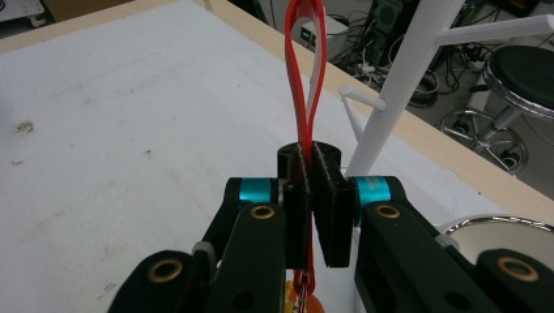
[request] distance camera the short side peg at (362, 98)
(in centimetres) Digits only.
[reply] 17.1
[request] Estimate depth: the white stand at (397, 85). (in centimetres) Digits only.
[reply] 17.9
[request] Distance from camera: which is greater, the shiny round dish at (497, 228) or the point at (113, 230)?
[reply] point at (113, 230)
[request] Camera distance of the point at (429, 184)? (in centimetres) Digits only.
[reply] 32.2
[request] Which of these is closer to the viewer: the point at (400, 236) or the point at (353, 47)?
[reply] point at (400, 236)
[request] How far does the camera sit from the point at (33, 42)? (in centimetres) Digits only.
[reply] 44.1
